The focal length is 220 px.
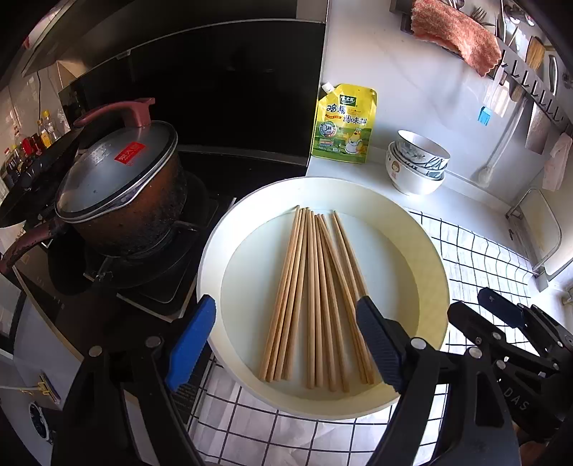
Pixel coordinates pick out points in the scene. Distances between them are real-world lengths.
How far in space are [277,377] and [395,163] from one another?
1.303 feet

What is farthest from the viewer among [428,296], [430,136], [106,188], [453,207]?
[453,207]

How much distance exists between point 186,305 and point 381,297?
0.832 feet

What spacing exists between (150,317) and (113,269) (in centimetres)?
8.8

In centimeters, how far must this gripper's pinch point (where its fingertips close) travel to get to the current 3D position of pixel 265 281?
13.5

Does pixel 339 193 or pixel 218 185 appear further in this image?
pixel 218 185

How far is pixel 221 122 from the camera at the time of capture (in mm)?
400

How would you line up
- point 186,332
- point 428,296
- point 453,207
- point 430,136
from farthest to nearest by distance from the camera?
point 453,207 → point 430,136 → point 428,296 → point 186,332

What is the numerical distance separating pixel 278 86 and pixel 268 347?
0.401m

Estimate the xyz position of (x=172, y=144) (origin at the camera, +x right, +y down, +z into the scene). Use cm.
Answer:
(-13.0, -10.9, 20.9)

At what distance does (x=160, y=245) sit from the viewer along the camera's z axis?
260 mm

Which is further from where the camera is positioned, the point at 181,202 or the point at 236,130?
the point at 236,130

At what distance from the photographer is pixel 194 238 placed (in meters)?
0.275

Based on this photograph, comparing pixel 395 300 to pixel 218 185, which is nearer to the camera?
pixel 395 300

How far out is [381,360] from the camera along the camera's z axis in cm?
7.4

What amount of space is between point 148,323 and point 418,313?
14.31 inches

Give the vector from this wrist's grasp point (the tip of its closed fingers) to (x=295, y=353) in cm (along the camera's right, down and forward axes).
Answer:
(1.1, 8.8, 8.4)

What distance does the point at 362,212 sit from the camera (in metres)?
0.315

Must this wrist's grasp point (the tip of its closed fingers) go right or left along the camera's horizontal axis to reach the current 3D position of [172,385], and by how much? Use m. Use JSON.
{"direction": "left", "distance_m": 0.039}

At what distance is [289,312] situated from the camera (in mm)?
236

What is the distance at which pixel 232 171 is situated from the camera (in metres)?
0.418

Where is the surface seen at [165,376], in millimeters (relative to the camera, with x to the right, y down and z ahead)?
(-41, 47, 56)

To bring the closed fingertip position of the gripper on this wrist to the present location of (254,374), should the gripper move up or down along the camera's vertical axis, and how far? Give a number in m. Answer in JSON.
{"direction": "down", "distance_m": 0.104}

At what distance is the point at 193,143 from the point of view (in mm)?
453

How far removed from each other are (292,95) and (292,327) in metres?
0.368

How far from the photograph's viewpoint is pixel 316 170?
436mm

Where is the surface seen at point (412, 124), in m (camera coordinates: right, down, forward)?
(0.280, -0.257, 0.378)
